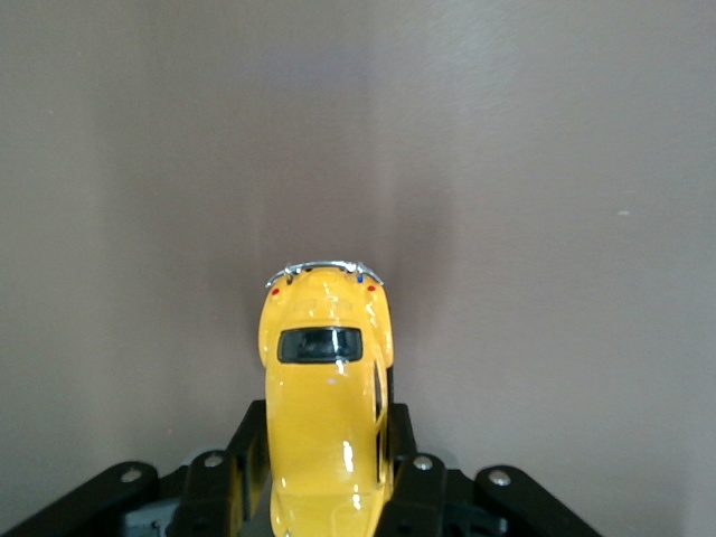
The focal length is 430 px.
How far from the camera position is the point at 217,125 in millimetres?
173

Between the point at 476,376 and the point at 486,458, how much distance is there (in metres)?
0.04

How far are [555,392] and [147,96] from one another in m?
0.21

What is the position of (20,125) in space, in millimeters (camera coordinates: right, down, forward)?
(-140, -59, 176)

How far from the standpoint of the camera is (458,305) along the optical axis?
180mm

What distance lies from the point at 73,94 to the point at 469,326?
187 millimetres

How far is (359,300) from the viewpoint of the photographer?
5.63 inches

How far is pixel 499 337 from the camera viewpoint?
181 millimetres

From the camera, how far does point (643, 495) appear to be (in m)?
0.19

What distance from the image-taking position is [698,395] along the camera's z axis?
0.18 m

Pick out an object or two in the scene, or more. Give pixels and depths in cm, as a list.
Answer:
- yellow beetle car (327, 403): 13.6 cm

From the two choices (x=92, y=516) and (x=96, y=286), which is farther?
(x=96, y=286)

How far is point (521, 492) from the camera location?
102mm

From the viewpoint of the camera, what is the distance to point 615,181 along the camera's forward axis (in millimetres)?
169

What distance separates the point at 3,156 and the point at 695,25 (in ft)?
0.91

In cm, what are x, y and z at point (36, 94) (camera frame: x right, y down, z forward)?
(-13.2, -7.1, 17.4)

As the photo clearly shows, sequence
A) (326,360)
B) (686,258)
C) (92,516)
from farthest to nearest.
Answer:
(686,258), (326,360), (92,516)

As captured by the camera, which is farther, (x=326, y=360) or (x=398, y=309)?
(x=398, y=309)
